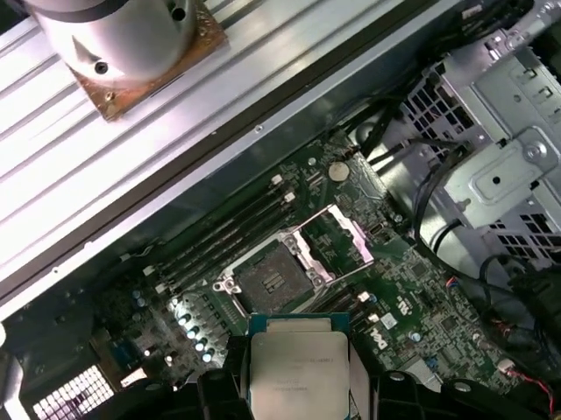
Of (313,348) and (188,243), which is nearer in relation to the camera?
(313,348)

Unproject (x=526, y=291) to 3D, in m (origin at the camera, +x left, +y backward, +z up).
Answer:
(-0.195, -0.271, -0.062)

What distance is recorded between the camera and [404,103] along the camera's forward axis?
0.342 meters

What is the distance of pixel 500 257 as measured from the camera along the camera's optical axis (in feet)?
1.149

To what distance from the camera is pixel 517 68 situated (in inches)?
10.36

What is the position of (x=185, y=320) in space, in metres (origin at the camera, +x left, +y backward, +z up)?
(0.088, -0.328, -0.101)

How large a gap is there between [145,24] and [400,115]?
259mm

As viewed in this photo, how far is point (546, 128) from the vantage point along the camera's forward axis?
26.0 centimetres

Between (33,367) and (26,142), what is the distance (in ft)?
0.850

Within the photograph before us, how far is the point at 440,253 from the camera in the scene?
350 millimetres

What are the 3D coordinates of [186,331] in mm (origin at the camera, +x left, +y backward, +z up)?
(88, -332, -113)

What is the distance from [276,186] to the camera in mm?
335

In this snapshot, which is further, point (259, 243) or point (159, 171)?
point (259, 243)

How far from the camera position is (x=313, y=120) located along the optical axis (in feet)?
0.918

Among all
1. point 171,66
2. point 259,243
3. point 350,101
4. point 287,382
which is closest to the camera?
point 287,382

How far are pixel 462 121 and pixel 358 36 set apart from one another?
0.137 meters

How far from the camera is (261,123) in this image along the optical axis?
194 millimetres

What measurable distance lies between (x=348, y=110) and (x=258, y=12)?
0.157 meters

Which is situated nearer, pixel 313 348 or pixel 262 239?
pixel 313 348

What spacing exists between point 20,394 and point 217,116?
281 mm

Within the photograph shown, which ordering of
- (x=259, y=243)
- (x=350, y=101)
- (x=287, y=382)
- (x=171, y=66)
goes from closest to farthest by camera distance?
(x=287, y=382)
(x=350, y=101)
(x=259, y=243)
(x=171, y=66)

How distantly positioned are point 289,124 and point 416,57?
0.589 feet

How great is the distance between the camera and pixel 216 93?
0.370m
